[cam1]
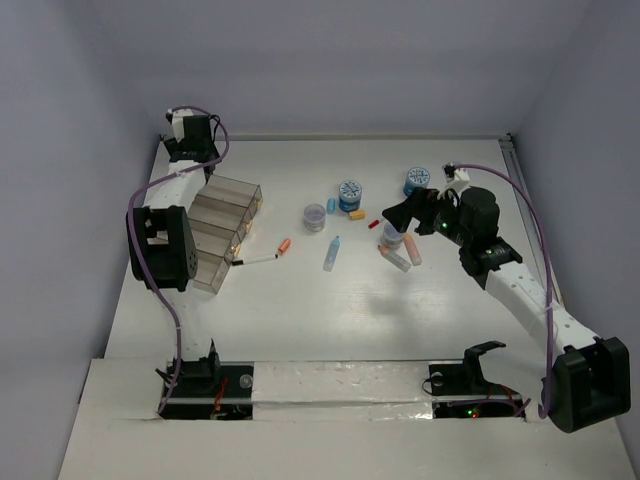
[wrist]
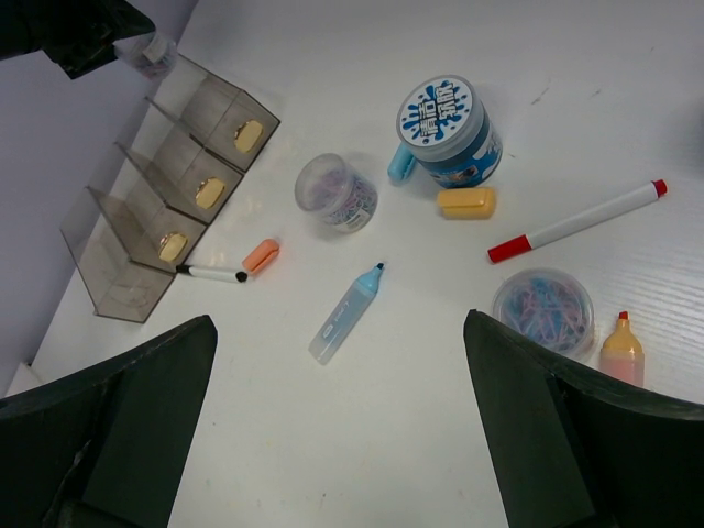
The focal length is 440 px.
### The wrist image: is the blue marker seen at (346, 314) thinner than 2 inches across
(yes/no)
Yes.

